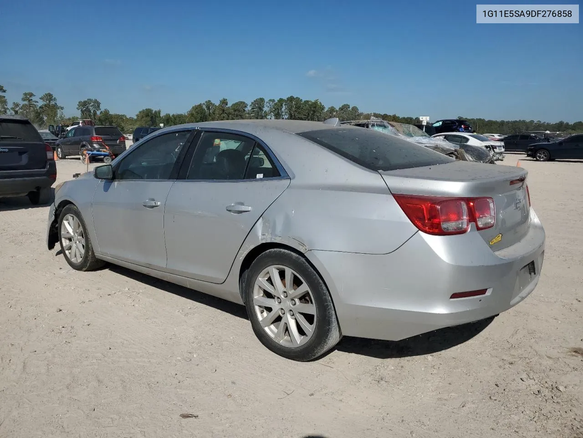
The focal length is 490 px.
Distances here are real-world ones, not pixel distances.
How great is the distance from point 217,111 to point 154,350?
60790 mm

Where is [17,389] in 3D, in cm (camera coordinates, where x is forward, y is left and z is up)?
(300, 169, -105)

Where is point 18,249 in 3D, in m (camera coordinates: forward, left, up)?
(6.26, 3.51, -0.39)

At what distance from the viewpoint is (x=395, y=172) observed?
3.03 meters

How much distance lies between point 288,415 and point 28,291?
3.20 metres

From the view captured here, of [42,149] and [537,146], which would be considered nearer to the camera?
[42,149]

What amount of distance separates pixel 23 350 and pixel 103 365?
689 millimetres

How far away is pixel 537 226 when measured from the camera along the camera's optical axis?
3.62 meters

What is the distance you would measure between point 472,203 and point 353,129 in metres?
1.47

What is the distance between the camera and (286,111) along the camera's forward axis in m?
58.8

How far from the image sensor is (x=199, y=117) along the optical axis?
64375 millimetres

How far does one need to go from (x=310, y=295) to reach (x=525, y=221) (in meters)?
1.60

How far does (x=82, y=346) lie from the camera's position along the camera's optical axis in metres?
3.56

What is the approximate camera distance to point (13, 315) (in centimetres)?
413

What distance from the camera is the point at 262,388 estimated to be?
119 inches

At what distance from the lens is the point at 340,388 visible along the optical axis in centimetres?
301

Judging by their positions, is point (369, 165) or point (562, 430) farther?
point (369, 165)

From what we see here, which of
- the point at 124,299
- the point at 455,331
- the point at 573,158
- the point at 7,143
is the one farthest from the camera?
the point at 573,158

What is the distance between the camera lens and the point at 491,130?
73.2m

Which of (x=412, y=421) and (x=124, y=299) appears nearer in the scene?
(x=412, y=421)

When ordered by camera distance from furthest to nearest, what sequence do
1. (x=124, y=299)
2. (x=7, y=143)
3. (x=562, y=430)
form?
(x=7, y=143) → (x=124, y=299) → (x=562, y=430)

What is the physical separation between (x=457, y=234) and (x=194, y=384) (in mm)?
1851

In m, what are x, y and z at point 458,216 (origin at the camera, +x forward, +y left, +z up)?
(2.75, -0.95, 0.01)
